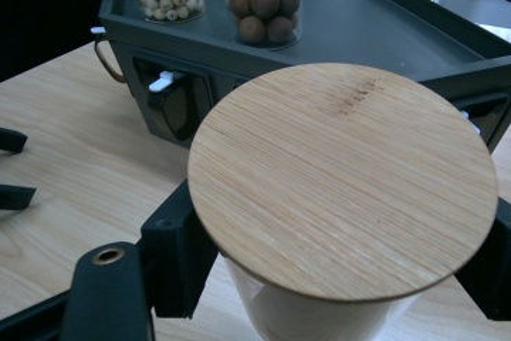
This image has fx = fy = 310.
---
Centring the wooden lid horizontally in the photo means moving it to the left.
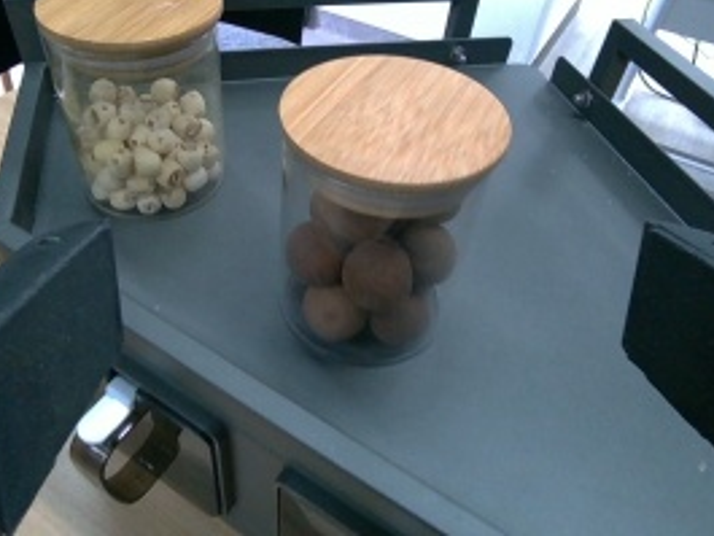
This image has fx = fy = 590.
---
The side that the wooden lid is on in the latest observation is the left.
